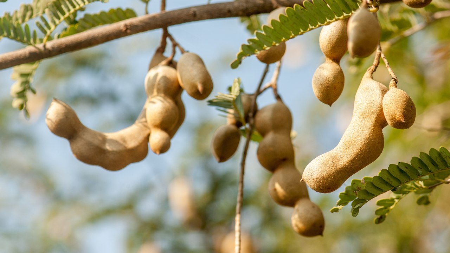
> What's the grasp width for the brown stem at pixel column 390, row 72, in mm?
Roughly 3 millimeters.
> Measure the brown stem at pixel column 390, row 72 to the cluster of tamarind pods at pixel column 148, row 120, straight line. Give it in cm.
Roughly 19.6 centimeters.
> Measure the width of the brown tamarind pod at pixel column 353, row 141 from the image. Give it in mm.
Roughly 27 millimeters.
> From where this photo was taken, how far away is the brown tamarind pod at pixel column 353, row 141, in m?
Roughly 0.368 meters.
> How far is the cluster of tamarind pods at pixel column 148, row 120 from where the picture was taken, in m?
Roughly 0.458 meters.
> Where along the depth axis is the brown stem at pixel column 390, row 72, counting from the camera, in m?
Roughly 0.366 meters.
